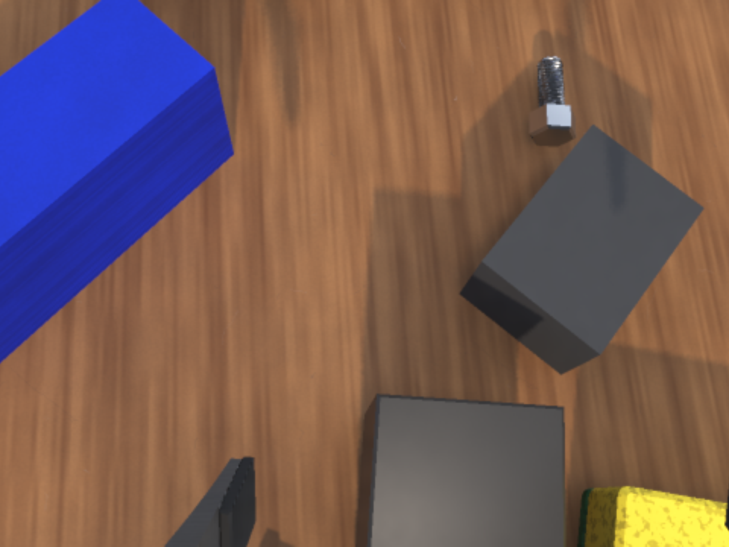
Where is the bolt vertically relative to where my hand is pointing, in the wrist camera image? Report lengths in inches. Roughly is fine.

3in up.

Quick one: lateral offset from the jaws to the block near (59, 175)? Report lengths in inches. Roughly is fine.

4in to the left.

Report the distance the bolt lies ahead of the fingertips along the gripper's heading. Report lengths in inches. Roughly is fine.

5in.

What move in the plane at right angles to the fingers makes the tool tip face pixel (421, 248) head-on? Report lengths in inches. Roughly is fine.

0in to the left, 1in up.

